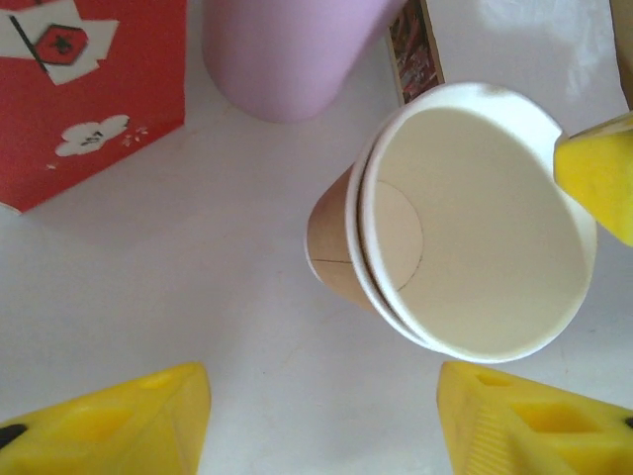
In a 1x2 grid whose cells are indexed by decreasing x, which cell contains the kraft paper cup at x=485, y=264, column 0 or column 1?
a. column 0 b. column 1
a
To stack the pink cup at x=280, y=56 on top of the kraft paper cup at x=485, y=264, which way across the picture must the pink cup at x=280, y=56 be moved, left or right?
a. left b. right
b
